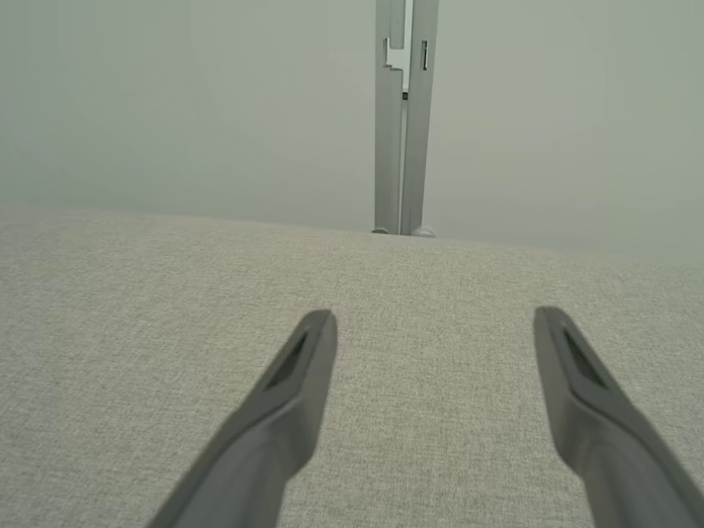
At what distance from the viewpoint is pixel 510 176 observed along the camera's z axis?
706mm

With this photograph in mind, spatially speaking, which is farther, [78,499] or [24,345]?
[24,345]

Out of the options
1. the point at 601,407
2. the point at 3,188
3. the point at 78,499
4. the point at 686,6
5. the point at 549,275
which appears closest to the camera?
the point at 601,407

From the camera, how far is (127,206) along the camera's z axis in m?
0.851

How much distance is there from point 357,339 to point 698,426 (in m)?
0.199

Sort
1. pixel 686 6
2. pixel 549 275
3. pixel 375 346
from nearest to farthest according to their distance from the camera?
pixel 375 346 < pixel 549 275 < pixel 686 6

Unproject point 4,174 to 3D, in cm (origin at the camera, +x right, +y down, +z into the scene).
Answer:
(-55.6, -14.3, 86.9)

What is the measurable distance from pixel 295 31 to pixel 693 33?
0.504m

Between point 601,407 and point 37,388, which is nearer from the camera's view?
point 601,407

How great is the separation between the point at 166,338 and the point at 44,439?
8.1 centimetres

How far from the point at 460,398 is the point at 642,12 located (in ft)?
1.897

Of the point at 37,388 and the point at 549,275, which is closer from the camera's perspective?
the point at 37,388

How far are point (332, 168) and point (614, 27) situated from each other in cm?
41.8

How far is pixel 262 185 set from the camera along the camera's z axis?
78.6 cm

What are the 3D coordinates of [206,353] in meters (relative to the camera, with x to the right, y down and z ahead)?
(-0.082, 0.052, 0.297)

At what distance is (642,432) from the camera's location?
2.70 inches

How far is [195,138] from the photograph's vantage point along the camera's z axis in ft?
2.532

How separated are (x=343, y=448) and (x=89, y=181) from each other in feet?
2.503

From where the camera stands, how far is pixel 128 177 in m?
0.827

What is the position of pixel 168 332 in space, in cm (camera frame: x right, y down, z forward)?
(-10.9, 4.2, 31.5)

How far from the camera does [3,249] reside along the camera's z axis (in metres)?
0.417

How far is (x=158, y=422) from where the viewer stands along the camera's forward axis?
0.253m

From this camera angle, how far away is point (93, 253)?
1.347ft
